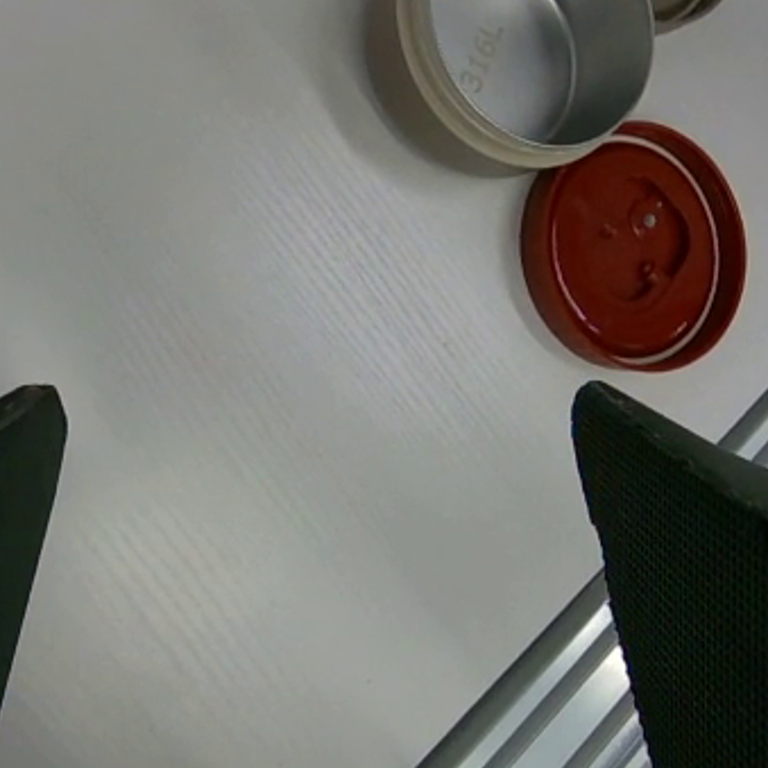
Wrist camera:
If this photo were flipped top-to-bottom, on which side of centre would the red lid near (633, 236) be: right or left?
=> right
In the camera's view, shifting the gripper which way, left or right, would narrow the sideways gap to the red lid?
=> right
